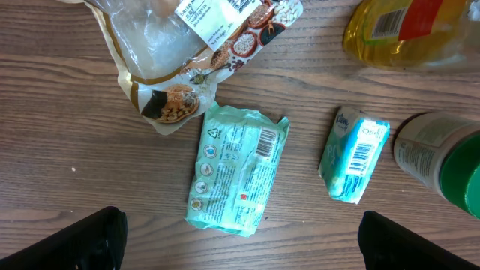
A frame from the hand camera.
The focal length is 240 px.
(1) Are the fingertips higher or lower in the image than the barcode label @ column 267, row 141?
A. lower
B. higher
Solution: A
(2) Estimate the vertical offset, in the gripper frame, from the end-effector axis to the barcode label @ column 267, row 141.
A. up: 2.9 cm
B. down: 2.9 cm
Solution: B
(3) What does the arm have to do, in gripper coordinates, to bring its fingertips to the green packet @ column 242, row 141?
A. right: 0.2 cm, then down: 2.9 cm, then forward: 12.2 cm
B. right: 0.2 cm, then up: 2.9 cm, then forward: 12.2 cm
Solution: A
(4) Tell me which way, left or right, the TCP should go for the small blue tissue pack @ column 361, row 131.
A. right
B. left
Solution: A
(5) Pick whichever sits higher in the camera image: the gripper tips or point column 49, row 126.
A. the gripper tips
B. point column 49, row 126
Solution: B
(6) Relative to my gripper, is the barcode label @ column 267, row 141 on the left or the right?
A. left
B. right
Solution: B
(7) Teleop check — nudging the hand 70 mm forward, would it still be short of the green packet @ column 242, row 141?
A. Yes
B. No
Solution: A
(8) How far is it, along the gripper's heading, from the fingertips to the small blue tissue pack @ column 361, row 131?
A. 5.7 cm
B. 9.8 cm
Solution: B
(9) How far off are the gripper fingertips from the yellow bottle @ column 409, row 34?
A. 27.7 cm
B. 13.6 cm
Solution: B
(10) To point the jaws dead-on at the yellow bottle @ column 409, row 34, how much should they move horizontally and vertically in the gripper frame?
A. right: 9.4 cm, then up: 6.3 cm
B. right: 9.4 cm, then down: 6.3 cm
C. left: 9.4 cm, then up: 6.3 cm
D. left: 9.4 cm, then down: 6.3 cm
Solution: A
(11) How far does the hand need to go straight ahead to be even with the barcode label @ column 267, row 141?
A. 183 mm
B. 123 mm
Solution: B
